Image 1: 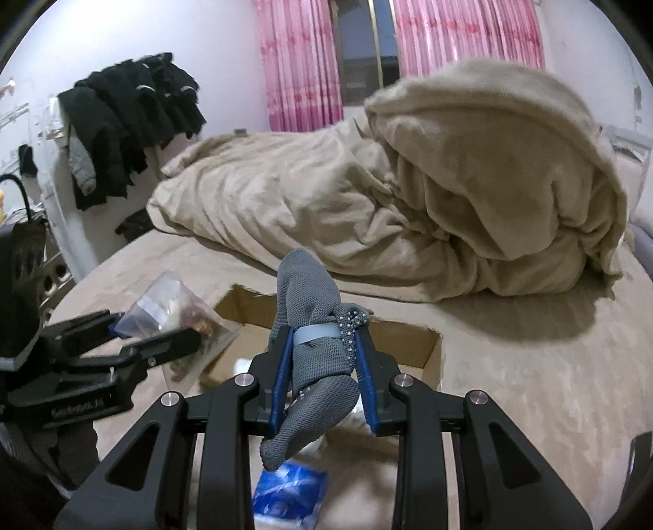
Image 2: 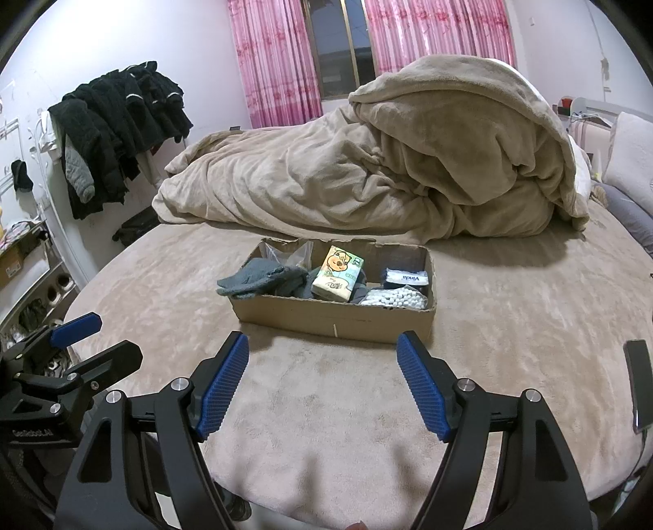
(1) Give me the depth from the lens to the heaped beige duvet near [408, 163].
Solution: approx. 402 mm
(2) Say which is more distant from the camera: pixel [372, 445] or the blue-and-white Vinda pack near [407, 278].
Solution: the blue-and-white Vinda pack near [407, 278]
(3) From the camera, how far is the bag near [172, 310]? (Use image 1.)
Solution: approx. 142 mm
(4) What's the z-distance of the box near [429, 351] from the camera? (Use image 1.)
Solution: approx. 248 mm
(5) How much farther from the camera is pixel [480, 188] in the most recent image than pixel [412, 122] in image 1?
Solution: 100 mm
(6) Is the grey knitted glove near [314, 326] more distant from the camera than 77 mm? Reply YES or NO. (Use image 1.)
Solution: YES
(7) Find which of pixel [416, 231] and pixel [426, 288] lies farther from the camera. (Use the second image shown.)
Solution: pixel [416, 231]
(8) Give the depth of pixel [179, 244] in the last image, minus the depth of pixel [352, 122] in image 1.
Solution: 81 mm
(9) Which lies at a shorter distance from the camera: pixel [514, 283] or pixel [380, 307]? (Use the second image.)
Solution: pixel [380, 307]
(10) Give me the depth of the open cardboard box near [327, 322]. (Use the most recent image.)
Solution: approx. 289 mm
